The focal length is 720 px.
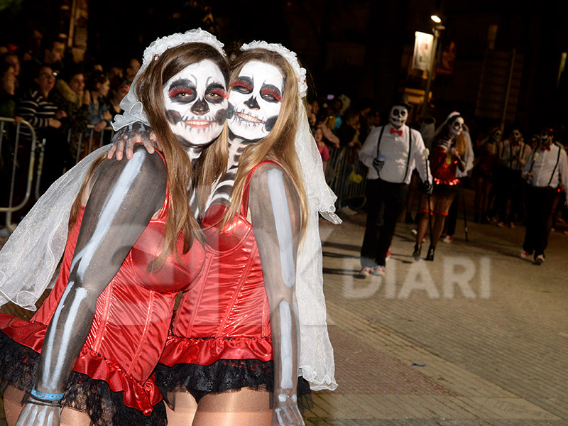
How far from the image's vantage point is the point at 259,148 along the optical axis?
8.50 ft

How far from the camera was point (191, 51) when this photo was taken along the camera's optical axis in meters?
2.44

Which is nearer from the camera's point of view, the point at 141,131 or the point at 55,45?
the point at 141,131

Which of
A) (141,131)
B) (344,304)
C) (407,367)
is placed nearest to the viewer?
(141,131)

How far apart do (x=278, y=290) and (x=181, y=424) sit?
24.8 inches

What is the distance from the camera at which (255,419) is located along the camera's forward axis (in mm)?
2431

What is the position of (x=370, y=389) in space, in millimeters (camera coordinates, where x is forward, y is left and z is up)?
(5082, -613, -1244)

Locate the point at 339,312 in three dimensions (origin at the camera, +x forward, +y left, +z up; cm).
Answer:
(698, -54, -96)

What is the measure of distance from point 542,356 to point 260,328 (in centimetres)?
472

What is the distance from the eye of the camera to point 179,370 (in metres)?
2.50

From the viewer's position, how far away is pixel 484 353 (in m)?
6.37

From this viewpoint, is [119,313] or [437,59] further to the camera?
[437,59]

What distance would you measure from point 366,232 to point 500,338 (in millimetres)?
2297

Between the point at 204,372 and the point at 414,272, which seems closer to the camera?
the point at 204,372

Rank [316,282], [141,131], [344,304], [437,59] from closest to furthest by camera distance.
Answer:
[141,131] → [316,282] → [344,304] → [437,59]

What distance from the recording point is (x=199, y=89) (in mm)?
2430

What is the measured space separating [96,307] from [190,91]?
2.54 ft

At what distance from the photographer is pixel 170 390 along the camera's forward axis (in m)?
2.50

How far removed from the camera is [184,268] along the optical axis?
92.1 inches

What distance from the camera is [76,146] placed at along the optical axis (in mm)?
8495

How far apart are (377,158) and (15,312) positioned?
15.2ft

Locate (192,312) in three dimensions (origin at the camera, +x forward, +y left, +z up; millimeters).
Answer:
(2549, 326, -354)

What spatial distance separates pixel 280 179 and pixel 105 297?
69 cm
